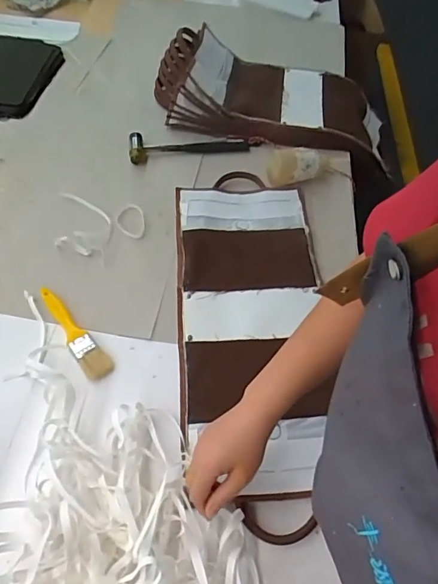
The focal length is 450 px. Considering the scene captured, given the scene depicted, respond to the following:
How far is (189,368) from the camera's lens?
638 millimetres

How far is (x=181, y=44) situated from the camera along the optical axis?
0.895 meters

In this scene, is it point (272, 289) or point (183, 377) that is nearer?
point (183, 377)

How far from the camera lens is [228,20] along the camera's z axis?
113.2 cm

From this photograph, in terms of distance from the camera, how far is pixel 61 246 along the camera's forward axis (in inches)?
29.11

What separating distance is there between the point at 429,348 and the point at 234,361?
413 mm

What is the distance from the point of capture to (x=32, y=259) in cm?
72.4

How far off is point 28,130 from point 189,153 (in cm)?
34.9

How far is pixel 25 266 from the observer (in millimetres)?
717

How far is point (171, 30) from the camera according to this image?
1.215m

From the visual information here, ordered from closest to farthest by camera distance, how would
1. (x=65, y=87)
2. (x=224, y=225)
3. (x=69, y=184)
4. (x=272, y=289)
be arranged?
(x=272, y=289) → (x=224, y=225) → (x=69, y=184) → (x=65, y=87)

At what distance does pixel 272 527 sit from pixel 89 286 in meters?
0.425

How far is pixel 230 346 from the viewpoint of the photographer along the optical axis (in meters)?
0.658

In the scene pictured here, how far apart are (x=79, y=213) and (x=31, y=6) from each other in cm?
77.8

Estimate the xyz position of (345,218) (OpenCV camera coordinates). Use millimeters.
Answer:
(222, -129, 785)

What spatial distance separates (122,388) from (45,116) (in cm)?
64.2

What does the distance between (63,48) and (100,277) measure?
707 millimetres

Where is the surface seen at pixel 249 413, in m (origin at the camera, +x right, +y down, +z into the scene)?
(0.032, 0.125, 0.460)

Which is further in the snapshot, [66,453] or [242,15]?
[242,15]

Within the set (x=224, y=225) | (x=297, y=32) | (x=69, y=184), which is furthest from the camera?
(x=297, y=32)

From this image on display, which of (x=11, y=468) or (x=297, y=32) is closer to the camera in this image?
(x=11, y=468)

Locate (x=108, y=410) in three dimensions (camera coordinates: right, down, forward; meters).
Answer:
(-0.146, 0.156, 0.590)

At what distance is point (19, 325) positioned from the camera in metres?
0.664
